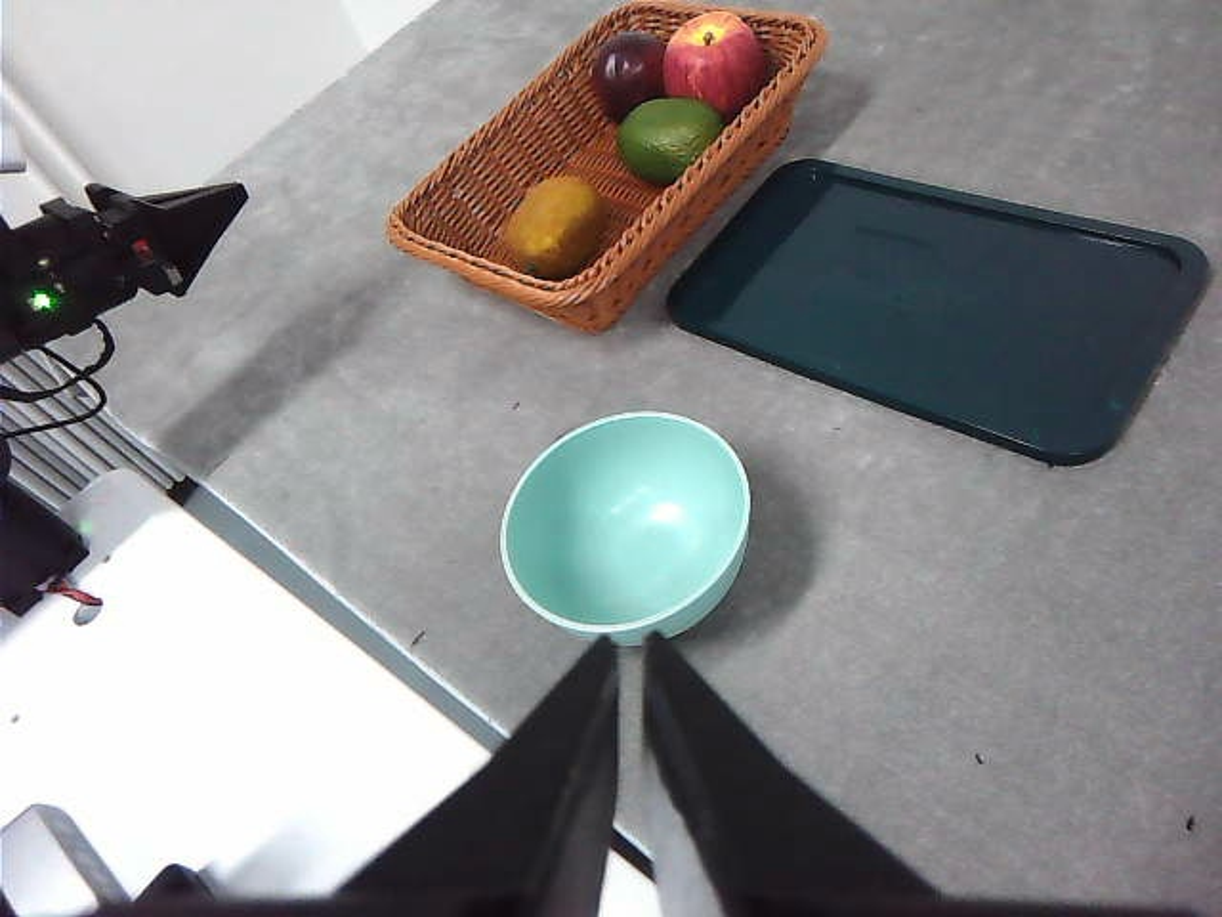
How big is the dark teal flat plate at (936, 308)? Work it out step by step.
Physical span ≈ 26.9 cm
Opposite edges: (734, 216), (1159, 367)
Apparent span = √((1159 − 734)² + (367 − 216)²) = 451 px
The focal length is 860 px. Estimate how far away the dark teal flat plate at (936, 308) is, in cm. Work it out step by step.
Depth = focal length × physical span / apparent span = 860 × 26.9 / 451 = 51.3 cm
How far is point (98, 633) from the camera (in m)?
0.507
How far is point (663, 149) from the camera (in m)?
0.563
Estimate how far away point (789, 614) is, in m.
0.404
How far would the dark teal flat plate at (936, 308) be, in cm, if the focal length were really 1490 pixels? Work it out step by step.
Depth = focal length × physical span / apparent span = 1490 × 26.9 / 451 = 88.9 cm
